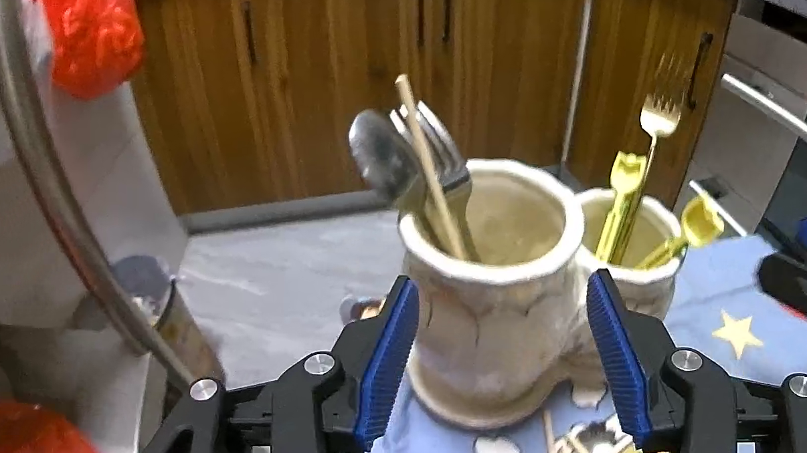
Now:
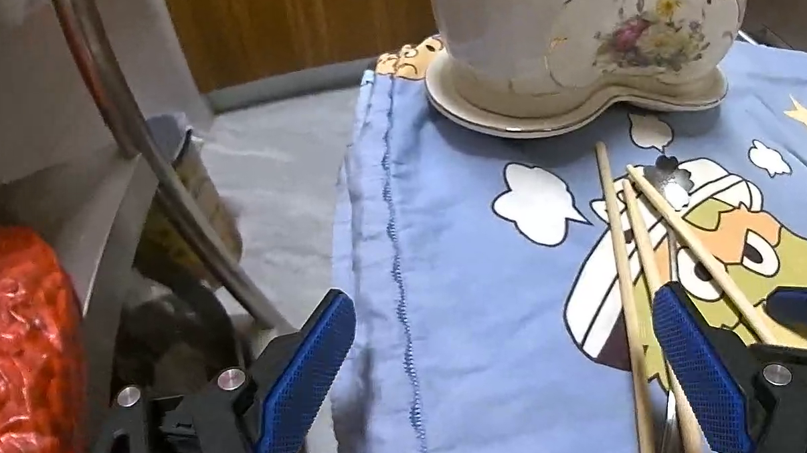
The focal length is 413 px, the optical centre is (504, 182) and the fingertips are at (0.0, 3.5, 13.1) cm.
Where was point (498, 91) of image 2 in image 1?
[465, 397]
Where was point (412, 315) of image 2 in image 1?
out of view
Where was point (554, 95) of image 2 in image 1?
[509, 394]
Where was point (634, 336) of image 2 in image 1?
out of view
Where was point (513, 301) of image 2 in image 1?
out of view
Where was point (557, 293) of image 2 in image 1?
out of view
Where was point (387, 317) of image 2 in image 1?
out of view
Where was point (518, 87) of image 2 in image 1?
[481, 397]
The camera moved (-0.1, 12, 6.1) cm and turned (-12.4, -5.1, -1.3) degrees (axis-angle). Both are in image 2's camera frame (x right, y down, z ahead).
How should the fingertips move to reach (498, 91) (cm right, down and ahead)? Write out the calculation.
Same point in image 1: (465, 397)
Lens distortion: too large to triangulate
Depth by eye: about 18.7 cm
Right of the camera = (x - centre x) * depth / focal length = (498 - 504) * 18.7 / 413 = -0.3 cm
Down from the camera = (y - centre y) * depth / focal length = (91 - 182) * 18.7 / 413 = -4.1 cm
From the fingertips = (right, down, depth) - fingertips = (-0.3, -4.1, 18.7) - (0.0, 3.5, 13.1) = (-0.3, -7.6, 5.6) cm
If I closed now, would that point be between the fingertips? no
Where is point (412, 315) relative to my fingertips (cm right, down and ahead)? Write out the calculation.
Same point in image 1: out of view, so can't triangulate
Depth by eye: about 14.3 cm
Right of the camera: about -3.4 cm
Down from the camera: about 4.9 cm
From the fingertips = (right, down, depth) - fingertips = (-3.4, 4.9, 14.3) - (0.0, 3.5, 13.1) = (-3.4, 1.4, 1.2) cm
If I closed now, would that point be between the fingertips? maybe
